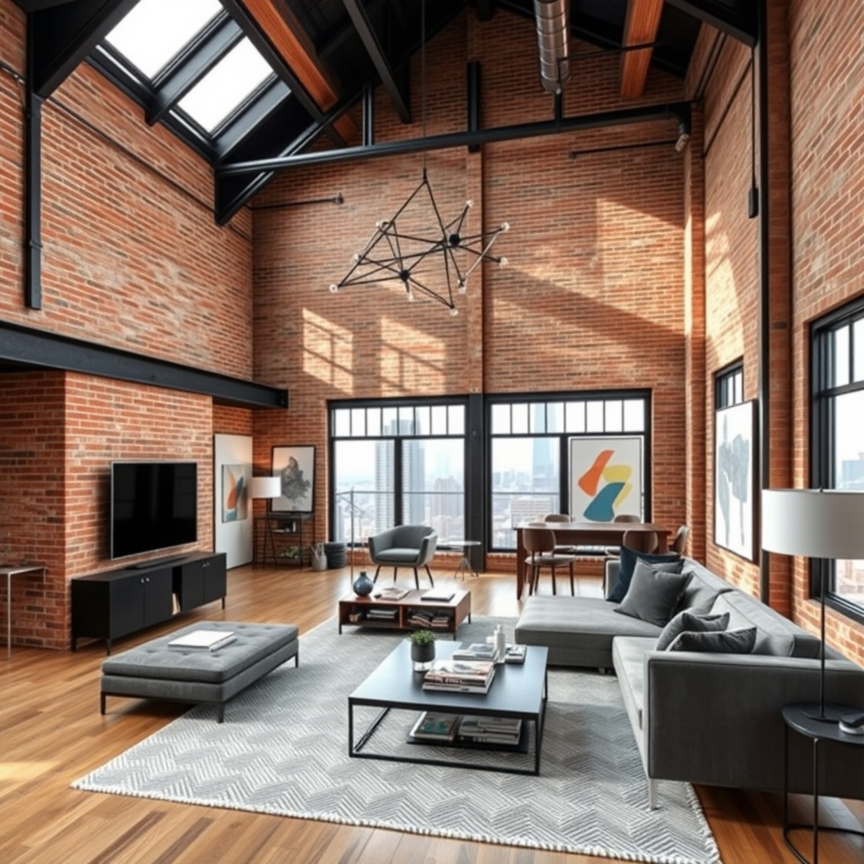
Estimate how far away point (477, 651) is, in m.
3.820
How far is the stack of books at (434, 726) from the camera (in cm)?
350.0
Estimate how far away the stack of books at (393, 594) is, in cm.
586.7
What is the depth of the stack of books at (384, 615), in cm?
575.4
